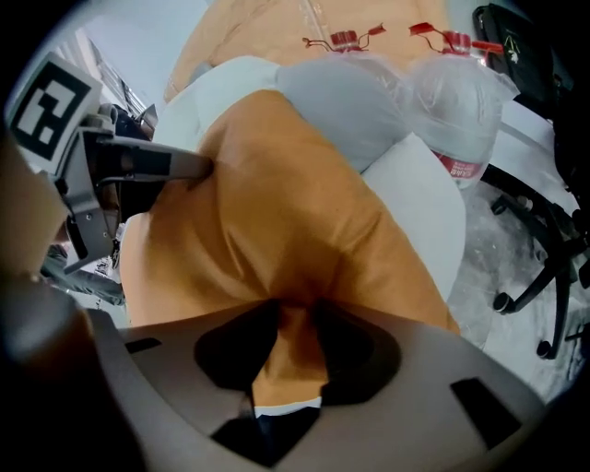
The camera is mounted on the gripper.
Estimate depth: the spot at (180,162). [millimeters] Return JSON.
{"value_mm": 104}
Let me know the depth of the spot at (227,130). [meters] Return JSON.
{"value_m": 0.123}
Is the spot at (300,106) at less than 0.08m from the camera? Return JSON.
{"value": false}
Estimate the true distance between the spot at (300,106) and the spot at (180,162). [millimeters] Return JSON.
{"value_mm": 188}
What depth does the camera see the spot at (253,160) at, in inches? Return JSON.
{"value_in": 4.4}
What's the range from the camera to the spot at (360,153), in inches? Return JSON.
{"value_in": 7.0}
